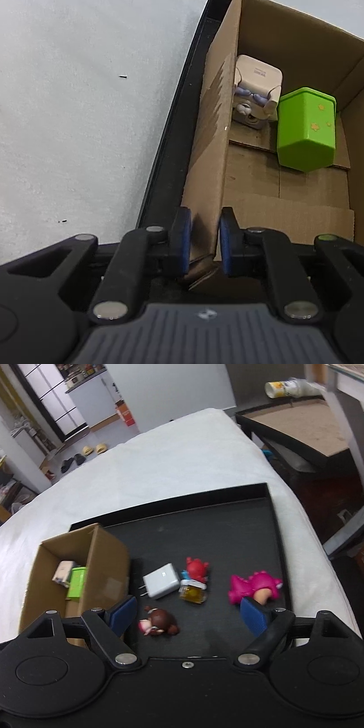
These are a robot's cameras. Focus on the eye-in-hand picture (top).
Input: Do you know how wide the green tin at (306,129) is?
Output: Probably around 4.5 cm.
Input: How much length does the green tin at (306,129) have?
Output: That's around 6.8 cm.
